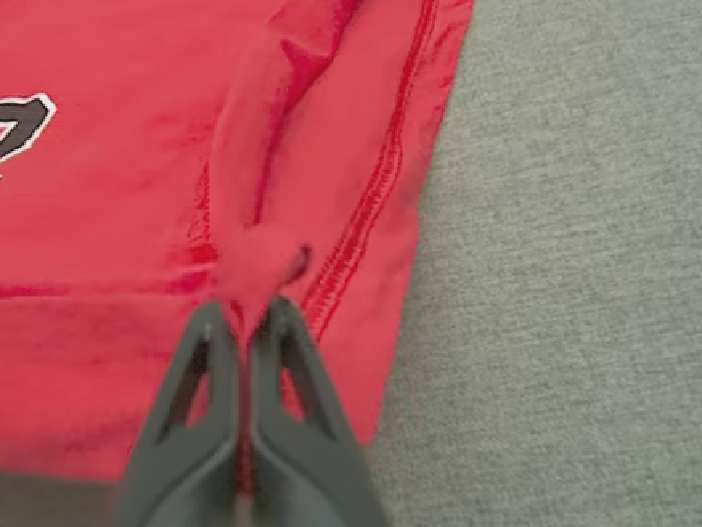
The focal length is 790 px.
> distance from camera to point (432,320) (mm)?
~188 millimeters
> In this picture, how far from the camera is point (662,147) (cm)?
~21.3 centimeters
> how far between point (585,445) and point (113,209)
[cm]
~13.1 centimeters
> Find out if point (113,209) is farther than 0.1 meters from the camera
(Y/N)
Y
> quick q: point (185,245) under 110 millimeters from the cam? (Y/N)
N
